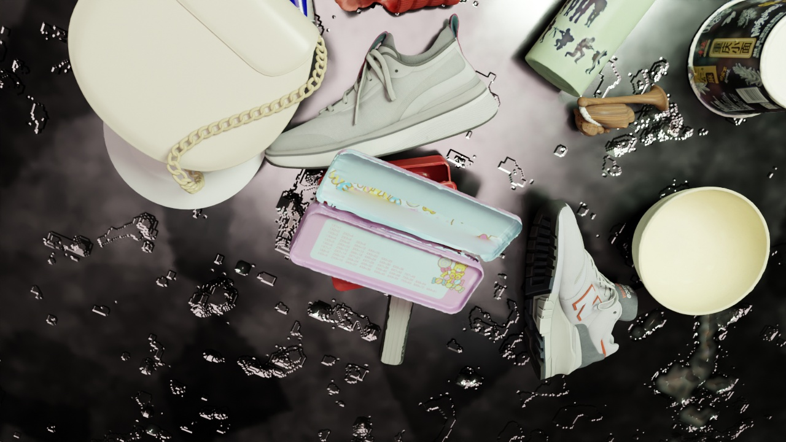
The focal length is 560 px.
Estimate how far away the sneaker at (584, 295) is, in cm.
69.4
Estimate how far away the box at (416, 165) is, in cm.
66.0
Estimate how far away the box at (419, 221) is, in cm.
59.2
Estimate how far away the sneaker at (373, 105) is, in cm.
62.0
